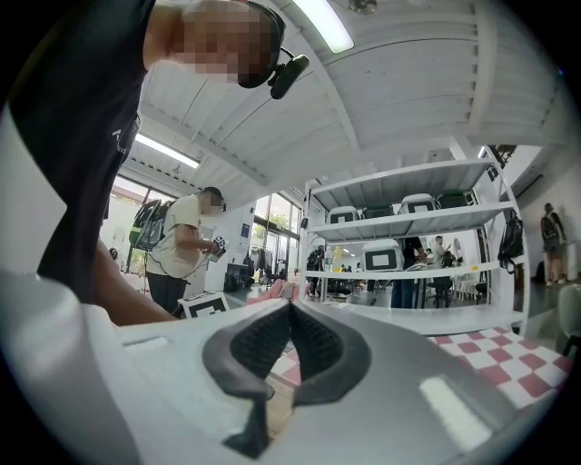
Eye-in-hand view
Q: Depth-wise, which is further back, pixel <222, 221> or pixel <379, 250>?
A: pixel <222, 221>
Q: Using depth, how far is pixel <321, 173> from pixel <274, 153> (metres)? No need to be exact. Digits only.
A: 1.0
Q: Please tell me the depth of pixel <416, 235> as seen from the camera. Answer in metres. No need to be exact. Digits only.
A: 1.3
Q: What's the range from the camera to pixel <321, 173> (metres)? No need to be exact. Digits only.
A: 2.4
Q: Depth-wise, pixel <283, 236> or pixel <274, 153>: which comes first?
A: pixel <274, 153>
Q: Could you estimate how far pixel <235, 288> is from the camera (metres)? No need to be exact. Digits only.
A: 4.2
